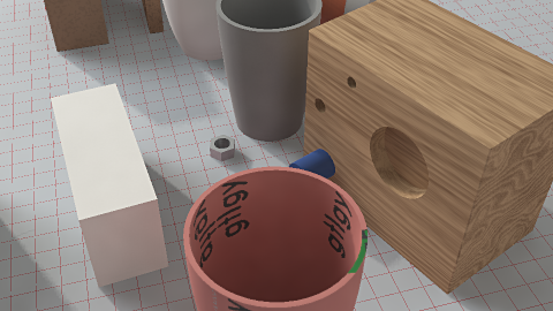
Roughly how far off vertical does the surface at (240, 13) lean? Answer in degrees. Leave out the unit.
4

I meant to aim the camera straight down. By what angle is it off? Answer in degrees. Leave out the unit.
47

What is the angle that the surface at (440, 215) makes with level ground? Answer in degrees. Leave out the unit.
90

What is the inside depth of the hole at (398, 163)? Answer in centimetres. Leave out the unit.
0.9

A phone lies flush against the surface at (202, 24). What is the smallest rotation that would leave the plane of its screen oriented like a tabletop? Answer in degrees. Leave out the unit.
82

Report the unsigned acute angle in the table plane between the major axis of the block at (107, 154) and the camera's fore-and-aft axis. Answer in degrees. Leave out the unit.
22

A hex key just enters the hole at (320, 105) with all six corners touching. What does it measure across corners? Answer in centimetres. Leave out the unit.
0.7

